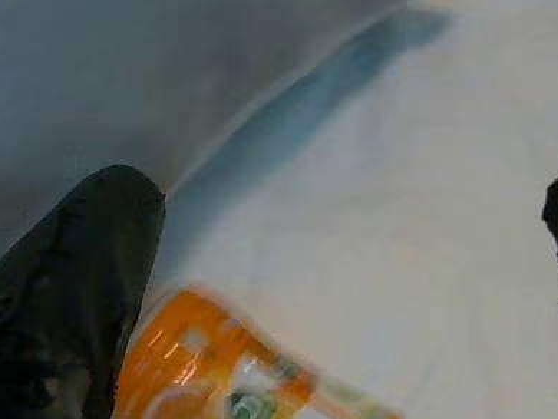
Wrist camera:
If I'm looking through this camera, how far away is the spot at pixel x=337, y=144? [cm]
34.1 centimeters
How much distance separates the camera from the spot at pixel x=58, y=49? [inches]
6.7 inches
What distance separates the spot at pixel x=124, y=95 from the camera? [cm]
18.6 centimeters
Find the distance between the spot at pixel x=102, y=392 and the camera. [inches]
3.0 inches
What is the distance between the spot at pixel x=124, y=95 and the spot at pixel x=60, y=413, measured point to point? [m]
0.135 meters
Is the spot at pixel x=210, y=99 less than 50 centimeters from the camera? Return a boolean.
true
